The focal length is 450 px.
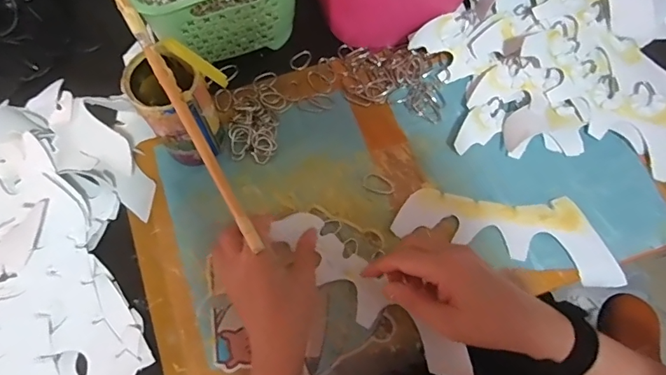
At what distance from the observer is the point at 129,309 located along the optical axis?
16.74 inches

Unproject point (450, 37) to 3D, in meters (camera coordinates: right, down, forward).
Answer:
(0.133, -0.170, 0.524)

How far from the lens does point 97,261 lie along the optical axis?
0.43 meters

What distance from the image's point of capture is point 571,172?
503 mm

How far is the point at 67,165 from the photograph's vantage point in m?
0.45

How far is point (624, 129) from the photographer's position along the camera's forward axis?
0.51m

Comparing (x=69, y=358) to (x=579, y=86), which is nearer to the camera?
(x=69, y=358)

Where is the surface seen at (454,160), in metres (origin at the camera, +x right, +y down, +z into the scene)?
(0.131, -0.029, 0.496)

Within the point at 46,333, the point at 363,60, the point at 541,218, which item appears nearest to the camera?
the point at 46,333

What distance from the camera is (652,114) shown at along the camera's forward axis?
510 mm

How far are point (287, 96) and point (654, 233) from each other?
16.38 inches

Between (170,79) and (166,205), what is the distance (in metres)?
0.15

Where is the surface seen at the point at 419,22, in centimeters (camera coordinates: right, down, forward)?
(9.9, -19.0, 53.3)

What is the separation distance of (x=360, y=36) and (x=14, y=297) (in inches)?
17.41

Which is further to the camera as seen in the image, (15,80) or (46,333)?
(15,80)

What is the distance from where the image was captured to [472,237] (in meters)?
0.47

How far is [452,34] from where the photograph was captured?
0.52m

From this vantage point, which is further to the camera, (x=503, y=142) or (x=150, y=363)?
(x=503, y=142)

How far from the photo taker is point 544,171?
0.50 metres

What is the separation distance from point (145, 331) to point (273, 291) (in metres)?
0.14

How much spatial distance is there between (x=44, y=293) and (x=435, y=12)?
500 mm

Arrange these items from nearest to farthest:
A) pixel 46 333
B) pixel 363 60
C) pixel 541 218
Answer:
pixel 46 333 < pixel 541 218 < pixel 363 60

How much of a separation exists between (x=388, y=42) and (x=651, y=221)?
13.49 inches
